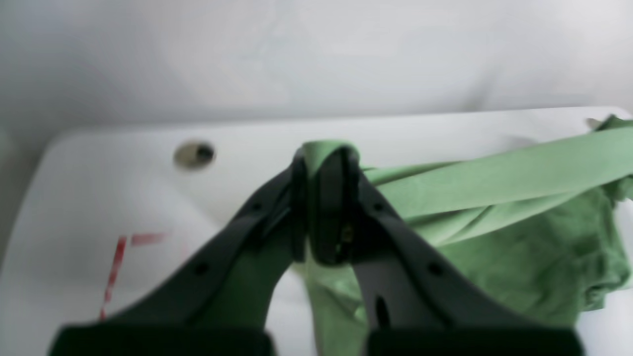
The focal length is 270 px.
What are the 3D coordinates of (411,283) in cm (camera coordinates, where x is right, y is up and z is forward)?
(2.0, -2.3, 6.0)

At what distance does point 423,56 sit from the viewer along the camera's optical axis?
0.48 meters

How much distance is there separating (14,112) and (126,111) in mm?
184

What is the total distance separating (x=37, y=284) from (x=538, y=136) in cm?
81.7

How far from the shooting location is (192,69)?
0.44 metres

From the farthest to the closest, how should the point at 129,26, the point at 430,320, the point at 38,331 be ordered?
the point at 129,26 → the point at 38,331 → the point at 430,320

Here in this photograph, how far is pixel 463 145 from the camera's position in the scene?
49.6 cm

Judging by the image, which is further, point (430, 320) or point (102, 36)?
point (102, 36)

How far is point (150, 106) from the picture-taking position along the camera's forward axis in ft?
1.58

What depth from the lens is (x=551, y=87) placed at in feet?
1.91

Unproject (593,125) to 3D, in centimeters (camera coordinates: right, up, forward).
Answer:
(57.7, 11.7, 56.0)

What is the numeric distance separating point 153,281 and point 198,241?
0.07 m

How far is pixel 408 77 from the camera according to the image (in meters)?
0.51

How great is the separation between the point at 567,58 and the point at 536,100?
9.8cm

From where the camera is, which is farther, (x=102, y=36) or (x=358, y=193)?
(x=102, y=36)

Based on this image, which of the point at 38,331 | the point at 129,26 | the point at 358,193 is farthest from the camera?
the point at 129,26

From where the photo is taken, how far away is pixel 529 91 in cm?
58.5

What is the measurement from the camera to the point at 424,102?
1.852 feet

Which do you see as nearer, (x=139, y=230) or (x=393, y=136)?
(x=139, y=230)

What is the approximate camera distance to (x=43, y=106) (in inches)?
17.86

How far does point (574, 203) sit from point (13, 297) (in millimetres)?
785

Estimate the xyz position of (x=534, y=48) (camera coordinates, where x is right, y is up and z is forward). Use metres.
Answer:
(0.403, 0.252, 0.504)

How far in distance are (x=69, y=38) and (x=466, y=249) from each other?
0.65m
